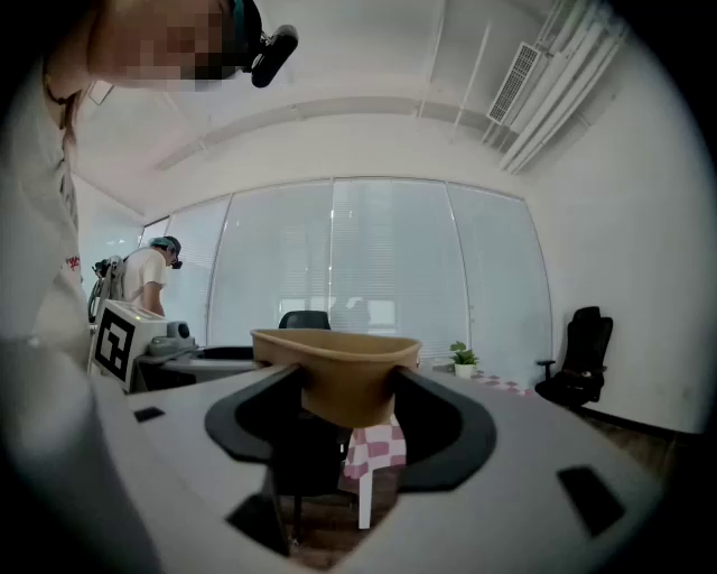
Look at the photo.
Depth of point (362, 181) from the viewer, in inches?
~53.2 in.

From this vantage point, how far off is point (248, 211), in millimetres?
~1347 mm.

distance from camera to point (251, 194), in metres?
~1.379 m.

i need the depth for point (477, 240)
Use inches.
~47.6 in.

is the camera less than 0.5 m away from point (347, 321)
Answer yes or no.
No.

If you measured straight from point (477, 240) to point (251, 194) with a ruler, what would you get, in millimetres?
~2104 mm.

